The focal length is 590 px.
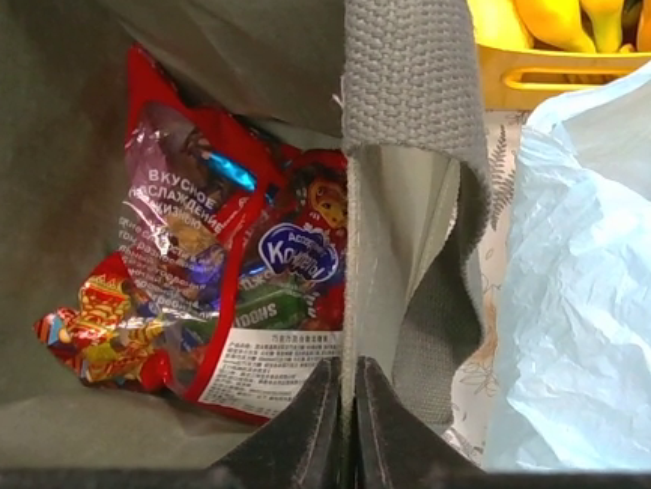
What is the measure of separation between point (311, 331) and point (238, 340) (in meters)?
0.042

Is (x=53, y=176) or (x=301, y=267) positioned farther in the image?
(x=301, y=267)

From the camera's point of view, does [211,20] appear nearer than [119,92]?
Yes

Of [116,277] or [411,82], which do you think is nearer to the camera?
[411,82]

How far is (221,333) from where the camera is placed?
0.325 meters

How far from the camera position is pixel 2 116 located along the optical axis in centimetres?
26.9

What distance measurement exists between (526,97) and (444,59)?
0.301 metres

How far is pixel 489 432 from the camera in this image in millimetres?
309

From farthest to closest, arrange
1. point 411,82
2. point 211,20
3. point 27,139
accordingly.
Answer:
point 27,139
point 211,20
point 411,82

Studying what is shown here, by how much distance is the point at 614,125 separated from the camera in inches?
12.85

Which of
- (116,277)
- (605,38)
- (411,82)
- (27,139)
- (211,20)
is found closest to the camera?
(411,82)

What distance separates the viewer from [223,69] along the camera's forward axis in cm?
29.6

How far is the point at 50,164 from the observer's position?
0.300 meters

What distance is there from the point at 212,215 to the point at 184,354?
0.079 metres

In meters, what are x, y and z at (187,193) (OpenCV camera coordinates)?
(-0.078, -0.028, 0.342)

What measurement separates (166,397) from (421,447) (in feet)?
0.918

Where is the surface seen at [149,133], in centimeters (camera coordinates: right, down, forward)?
(-10.0, -6.3, 34.7)

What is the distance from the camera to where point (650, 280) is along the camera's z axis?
0.672 feet

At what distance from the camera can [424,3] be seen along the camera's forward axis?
0.115 metres

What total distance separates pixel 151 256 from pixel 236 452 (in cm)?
26.1

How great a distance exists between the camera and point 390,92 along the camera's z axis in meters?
0.112

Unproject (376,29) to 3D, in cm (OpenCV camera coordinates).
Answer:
(1.0, -4.0, 11.4)

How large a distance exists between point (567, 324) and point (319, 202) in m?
0.172
